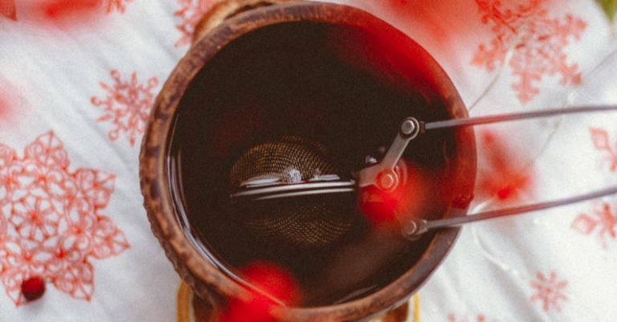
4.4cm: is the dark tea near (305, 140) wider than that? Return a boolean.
true

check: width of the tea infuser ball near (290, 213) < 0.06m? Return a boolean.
true

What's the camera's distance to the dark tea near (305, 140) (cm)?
Around 34.9cm.

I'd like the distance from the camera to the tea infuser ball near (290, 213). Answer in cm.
I'd estimate 33.4cm.

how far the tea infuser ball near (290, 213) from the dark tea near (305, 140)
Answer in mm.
Roughly 29mm in a straight line.

